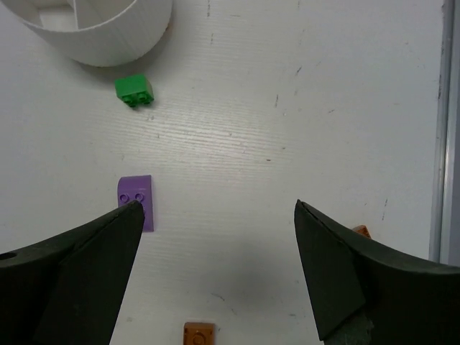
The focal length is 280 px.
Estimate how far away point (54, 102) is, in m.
0.321
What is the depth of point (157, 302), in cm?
31.2
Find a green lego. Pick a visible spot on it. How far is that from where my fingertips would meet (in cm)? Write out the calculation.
Where the fingertips would meet: pixel (218, 208), depth ≈ 14.9 cm
Green lego: pixel (133, 89), depth ≈ 29.1 cm
Forward = object depth - fingertip depth = 29.1 - 14.9 = 14.2 cm
Right of the fingertips ≈ -9.4 cm
Down from the fingertips ≈ -10.7 cm
Straight-line distance = √(forward² + right² + down²) = √(14.2² + (-9.4)² + (-10.7)²) = 20.1 cm
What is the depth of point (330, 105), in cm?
32.2
